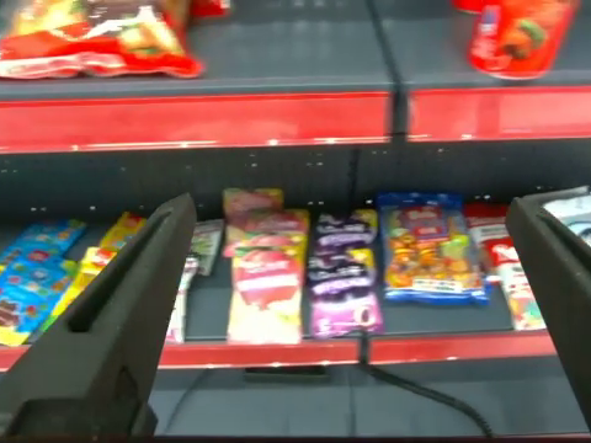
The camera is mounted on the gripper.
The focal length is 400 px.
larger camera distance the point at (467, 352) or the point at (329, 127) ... the point at (467, 352)
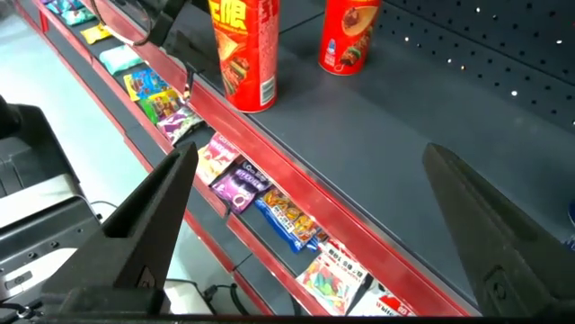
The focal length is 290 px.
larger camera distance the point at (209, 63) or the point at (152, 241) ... the point at (209, 63)
